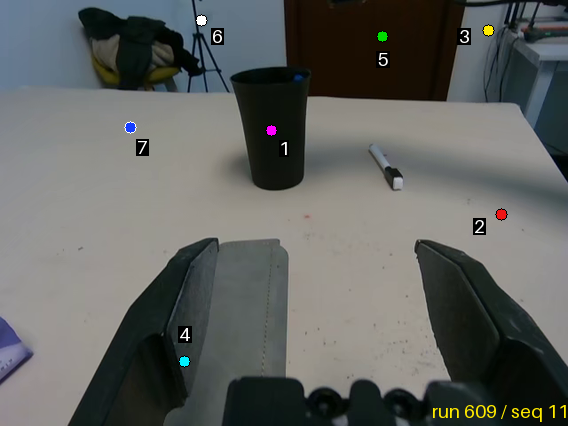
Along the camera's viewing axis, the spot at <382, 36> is 182 centimeters out.
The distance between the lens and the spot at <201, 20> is 209 centimeters.
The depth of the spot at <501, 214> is 32 centimeters.
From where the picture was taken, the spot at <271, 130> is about 34 centimeters away.
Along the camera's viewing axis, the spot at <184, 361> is 8 centimeters out.
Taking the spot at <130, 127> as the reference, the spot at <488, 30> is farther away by 108 centimeters.
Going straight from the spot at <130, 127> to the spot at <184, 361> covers 60 centimeters.
